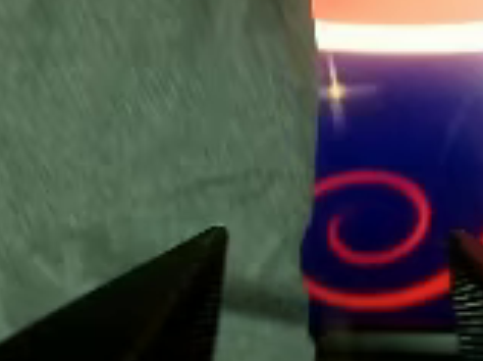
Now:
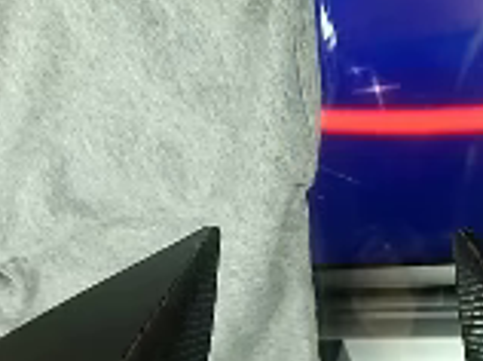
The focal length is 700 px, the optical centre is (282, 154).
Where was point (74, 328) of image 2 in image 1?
on the gripper
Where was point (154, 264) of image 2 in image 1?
on the gripper
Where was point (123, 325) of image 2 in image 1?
on the gripper
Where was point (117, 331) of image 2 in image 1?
on the gripper
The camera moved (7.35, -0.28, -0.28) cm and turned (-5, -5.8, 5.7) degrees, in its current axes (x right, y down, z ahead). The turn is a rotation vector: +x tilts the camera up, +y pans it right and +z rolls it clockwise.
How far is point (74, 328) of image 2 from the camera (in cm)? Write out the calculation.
Match in image 1: it moves with the camera, so can't triangulate
Estimated depth ≈ 11.6 cm
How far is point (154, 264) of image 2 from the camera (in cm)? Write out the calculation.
Match in image 1: it moves with the camera, so can't triangulate
Estimated depth ≈ 14.9 cm
